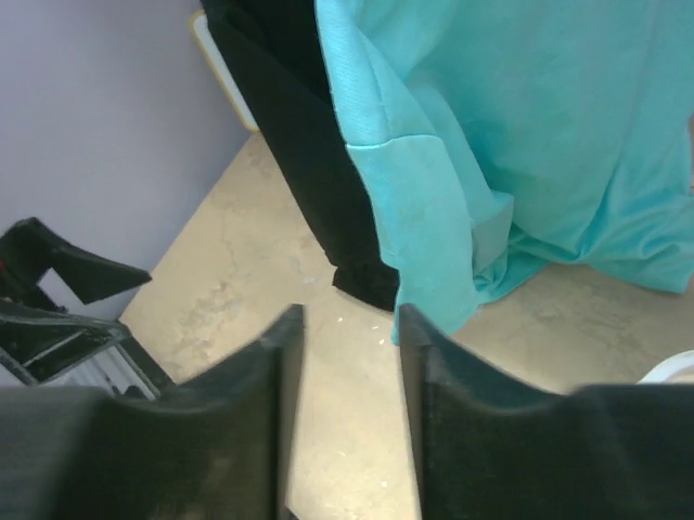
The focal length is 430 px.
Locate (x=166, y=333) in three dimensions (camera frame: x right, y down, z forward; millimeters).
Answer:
(-320, 115, 722)

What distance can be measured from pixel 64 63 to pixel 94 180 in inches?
7.00

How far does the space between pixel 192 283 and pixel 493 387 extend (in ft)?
2.411

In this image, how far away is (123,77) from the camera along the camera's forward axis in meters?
0.675

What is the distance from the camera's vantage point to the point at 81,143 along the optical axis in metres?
0.668

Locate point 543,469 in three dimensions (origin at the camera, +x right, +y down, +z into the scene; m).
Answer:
(0.019, 0.020, 0.042)

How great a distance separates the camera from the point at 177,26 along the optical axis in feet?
2.311

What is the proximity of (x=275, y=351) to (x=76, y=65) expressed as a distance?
730 mm

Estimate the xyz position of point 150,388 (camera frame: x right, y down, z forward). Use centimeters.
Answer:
(-32.8, 19.7, 67.9)

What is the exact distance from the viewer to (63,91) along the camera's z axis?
62.4cm

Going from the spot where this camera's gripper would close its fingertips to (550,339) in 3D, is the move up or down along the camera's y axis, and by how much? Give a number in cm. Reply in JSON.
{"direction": "down", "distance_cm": 6.5}

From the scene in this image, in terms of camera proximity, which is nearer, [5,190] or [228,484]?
[228,484]

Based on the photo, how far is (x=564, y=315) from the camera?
0.469 meters

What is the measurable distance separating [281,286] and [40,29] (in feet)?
1.593

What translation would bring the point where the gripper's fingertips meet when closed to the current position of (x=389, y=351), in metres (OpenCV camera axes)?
(0.046, 0.092, 0.389)

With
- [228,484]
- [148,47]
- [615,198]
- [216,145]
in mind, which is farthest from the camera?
[216,145]

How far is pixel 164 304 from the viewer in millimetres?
753

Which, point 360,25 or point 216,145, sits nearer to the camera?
point 360,25

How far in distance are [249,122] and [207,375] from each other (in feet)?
2.611

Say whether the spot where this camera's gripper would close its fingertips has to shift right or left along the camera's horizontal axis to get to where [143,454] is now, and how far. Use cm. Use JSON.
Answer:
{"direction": "left", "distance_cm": 2.0}

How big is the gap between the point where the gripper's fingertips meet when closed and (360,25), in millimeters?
117

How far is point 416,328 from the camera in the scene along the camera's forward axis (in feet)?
0.376

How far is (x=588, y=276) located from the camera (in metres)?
0.475

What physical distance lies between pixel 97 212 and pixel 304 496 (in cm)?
57.5

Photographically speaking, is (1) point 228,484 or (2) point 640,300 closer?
(1) point 228,484

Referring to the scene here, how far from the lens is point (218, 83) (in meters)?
0.795

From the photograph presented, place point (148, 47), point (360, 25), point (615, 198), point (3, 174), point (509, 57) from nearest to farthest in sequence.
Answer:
1. point (360, 25)
2. point (509, 57)
3. point (615, 198)
4. point (3, 174)
5. point (148, 47)
